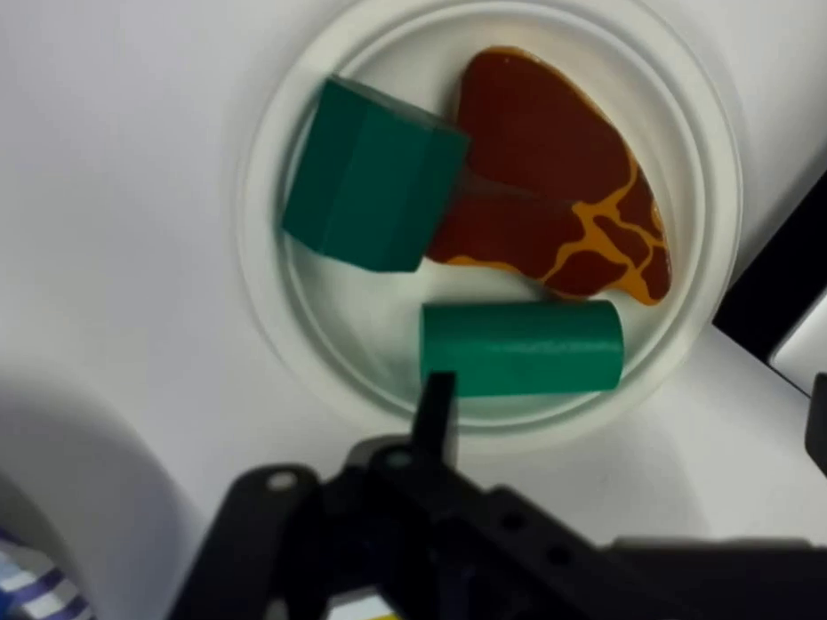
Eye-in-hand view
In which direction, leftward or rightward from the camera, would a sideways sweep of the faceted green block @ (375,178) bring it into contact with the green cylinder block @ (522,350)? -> Rightward.
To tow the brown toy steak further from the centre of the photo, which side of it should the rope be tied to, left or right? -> Right.
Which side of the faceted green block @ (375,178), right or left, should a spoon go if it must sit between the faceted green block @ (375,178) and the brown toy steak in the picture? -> Right.
